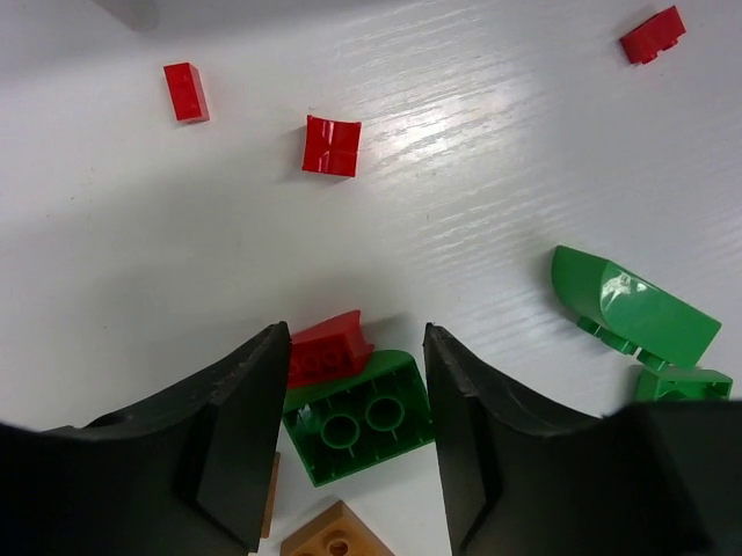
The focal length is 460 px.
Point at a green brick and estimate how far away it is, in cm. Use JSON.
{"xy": [362, 428], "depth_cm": 14.9}
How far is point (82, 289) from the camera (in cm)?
15.3
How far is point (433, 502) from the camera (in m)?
0.184
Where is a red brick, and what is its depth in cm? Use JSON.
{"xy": [328, 346], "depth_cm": 14.2}
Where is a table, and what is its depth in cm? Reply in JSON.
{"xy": [464, 174], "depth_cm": 15.8}
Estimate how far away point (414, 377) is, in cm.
14.8
